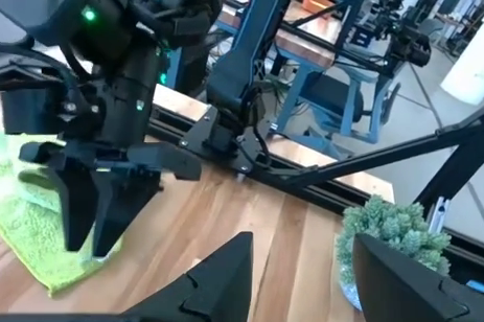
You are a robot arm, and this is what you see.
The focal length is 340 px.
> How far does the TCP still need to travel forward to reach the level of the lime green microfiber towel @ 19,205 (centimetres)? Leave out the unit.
25.5
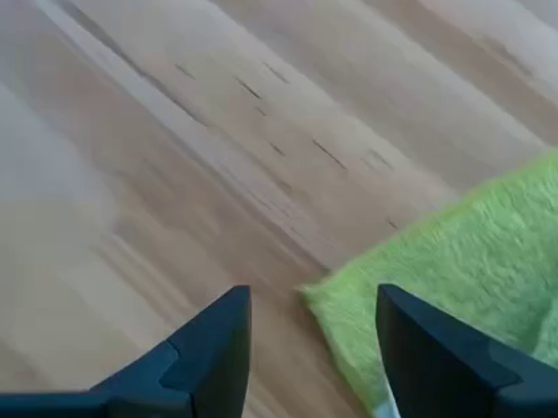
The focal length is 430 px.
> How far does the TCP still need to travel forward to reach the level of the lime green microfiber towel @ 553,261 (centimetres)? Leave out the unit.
6.2
